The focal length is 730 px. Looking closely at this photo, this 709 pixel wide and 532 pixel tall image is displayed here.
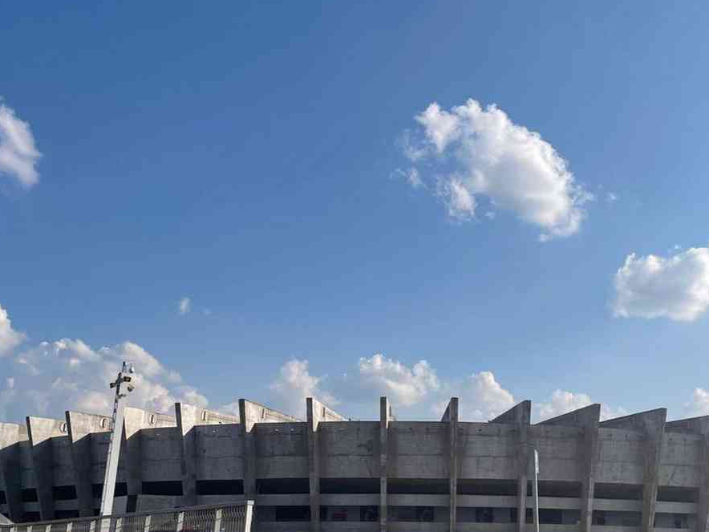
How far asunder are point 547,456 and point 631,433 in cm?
671

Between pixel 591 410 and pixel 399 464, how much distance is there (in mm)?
14513

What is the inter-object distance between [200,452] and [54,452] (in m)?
15.5

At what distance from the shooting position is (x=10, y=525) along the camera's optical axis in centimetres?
2106

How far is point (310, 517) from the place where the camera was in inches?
2141

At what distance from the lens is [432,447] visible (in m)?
51.8

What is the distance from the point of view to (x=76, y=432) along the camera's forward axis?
5975 centimetres

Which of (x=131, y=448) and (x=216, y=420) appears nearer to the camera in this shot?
(x=131, y=448)

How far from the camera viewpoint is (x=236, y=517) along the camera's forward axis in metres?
12.2

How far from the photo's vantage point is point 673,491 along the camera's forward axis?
5657 centimetres

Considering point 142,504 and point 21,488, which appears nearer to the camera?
point 142,504

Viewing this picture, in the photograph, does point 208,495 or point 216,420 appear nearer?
point 208,495

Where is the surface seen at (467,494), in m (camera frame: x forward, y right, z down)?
(54.83, 8.69, 17.51)

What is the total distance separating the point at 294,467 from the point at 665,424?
28.1m

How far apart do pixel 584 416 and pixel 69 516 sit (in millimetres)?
45304

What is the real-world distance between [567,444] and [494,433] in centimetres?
561

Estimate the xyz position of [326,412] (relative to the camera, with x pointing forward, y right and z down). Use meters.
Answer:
(59.64, -2.19, 12.02)

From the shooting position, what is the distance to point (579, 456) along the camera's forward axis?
51829 mm

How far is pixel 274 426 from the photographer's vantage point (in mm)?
54387

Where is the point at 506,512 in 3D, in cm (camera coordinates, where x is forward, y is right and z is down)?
(5448, 1160, 1884)

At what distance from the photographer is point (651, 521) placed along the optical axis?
51.3 m
